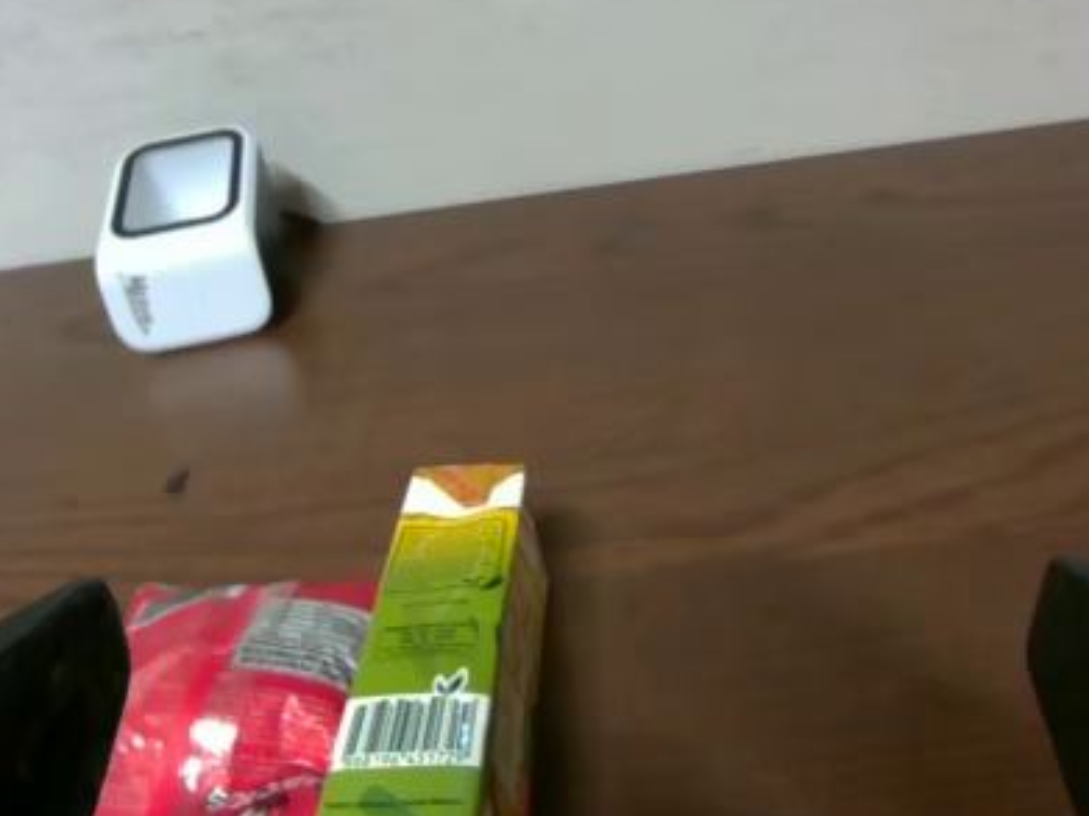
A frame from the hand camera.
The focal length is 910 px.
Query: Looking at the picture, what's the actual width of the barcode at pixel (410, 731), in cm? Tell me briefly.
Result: The barcode at pixel (410, 731) has a width of 1.6 cm.
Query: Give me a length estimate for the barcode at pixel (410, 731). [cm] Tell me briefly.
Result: Physically, the barcode at pixel (410, 731) is about 3.4 cm in length.
